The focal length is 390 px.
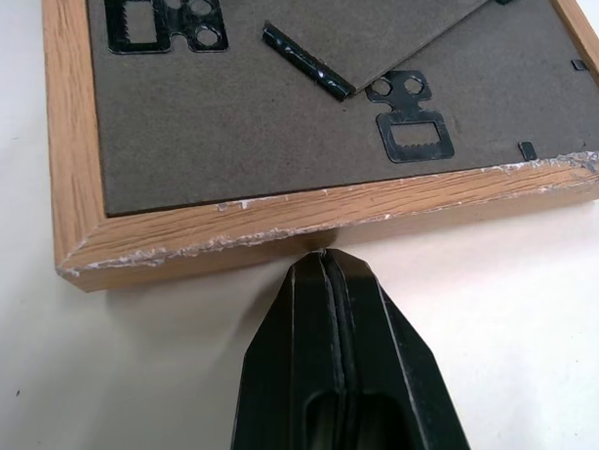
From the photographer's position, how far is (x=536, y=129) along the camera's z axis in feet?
0.374

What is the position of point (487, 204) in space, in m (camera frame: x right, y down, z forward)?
(0.049, -0.005, 0.101)

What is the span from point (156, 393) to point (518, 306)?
107 millimetres

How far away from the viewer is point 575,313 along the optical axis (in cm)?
12.2

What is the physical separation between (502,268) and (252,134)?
0.092 metres

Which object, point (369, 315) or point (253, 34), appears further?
point (253, 34)

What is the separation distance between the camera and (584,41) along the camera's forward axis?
0.134m

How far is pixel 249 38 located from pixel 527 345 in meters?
0.118

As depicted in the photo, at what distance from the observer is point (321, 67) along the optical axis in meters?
0.098

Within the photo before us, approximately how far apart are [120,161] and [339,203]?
0.155ft

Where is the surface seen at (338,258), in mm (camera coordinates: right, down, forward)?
(8, 7, 82)

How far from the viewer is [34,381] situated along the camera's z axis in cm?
8.7

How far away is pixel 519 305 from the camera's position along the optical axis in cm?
12.0

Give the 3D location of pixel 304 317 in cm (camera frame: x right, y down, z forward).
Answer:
(0.1, 1.6, 6.7)

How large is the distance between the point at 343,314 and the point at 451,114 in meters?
0.071

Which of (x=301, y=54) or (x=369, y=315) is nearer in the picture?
(x=369, y=315)

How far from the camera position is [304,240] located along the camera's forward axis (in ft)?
0.284

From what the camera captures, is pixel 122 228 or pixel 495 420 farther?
pixel 495 420

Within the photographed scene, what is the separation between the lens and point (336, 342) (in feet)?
0.209

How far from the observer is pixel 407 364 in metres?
0.062

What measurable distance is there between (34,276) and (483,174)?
0.119 metres
